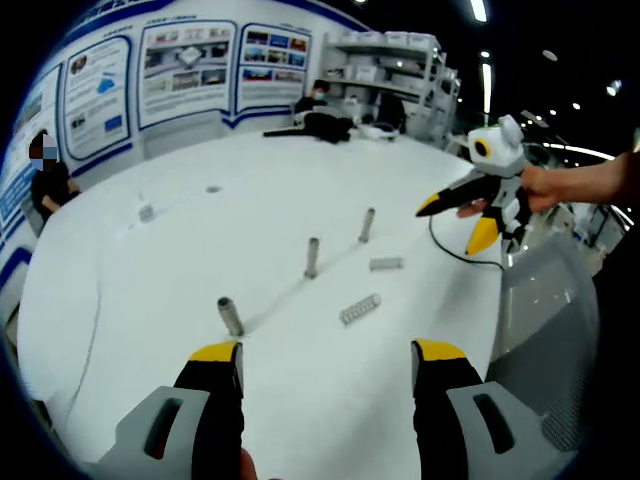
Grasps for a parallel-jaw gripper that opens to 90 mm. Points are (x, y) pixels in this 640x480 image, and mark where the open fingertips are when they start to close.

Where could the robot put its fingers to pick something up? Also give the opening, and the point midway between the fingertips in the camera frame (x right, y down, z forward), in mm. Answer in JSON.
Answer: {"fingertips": [[352, 299], [370, 321]], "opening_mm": 36, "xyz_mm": [43, 76, 236]}

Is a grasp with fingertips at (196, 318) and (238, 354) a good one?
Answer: No

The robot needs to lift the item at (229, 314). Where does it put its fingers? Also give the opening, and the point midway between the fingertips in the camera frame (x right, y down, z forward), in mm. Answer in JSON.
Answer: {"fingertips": [[216, 307], [248, 332]], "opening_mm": 46, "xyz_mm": [-89, 72, 181]}

